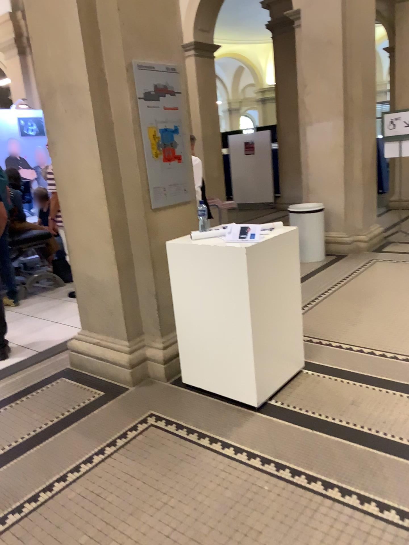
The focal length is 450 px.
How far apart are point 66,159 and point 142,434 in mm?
1842

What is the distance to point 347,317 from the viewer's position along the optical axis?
13.0 feet

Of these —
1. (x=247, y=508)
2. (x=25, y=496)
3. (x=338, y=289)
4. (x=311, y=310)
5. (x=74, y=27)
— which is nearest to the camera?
(x=247, y=508)

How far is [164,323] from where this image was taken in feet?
10.4

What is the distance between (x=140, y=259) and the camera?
3.06 metres

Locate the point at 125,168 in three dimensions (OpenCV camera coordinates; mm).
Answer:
(-519, -670, 2959)

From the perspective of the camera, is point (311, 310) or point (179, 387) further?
point (311, 310)

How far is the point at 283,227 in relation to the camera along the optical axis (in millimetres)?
2773

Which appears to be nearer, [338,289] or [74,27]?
[74,27]

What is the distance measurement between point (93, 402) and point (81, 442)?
0.45 m

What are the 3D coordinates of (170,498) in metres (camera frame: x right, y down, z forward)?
(-0.16, 1.03, 2.06)

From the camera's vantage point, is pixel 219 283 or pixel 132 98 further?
pixel 132 98

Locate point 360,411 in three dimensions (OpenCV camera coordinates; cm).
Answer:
(87, 79, 256)

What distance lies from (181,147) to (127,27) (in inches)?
31.6

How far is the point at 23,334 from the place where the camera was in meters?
4.18

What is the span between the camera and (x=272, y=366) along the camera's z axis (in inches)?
110

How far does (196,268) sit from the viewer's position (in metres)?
2.68

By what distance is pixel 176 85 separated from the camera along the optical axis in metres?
3.10

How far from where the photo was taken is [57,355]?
12.3 ft

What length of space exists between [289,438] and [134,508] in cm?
87

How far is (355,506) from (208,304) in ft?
4.18

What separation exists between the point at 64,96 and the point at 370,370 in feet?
8.82

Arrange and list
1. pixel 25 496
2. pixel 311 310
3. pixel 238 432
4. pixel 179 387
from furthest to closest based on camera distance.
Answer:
pixel 311 310, pixel 179 387, pixel 238 432, pixel 25 496
